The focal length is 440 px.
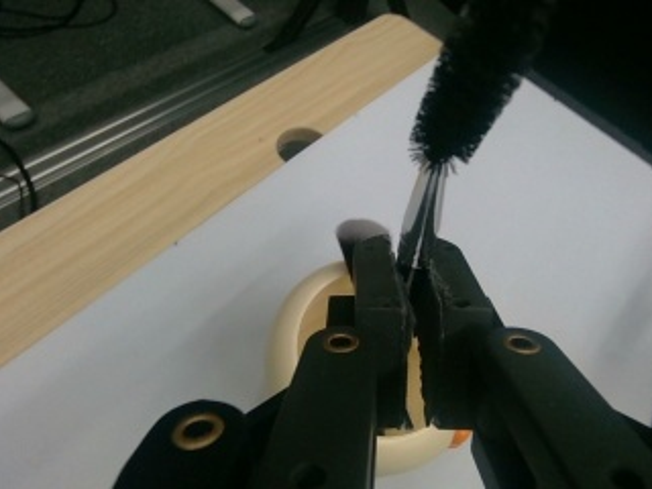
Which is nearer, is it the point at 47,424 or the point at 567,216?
the point at 47,424

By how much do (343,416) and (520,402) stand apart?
24mm

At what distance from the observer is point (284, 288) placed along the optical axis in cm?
31.3

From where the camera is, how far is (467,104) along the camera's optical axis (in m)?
0.078

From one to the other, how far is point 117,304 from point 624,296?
15.11 inches

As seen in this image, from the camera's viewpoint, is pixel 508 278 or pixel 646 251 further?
pixel 646 251

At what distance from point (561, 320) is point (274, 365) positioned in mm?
243

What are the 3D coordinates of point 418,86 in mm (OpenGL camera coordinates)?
(93, 158, -434)

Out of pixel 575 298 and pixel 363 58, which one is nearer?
pixel 575 298

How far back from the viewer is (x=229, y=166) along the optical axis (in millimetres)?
384

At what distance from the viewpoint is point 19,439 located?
25.3 centimetres

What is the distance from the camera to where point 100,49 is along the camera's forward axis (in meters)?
1.288

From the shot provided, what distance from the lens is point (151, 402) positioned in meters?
0.268

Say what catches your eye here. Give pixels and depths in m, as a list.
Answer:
- brush [473,76]: 0.074 m

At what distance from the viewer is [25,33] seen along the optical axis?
1.281m

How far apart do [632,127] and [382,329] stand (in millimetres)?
558

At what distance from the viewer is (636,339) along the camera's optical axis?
327 mm

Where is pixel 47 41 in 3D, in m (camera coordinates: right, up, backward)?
(-0.760, 0.557, -1.278)
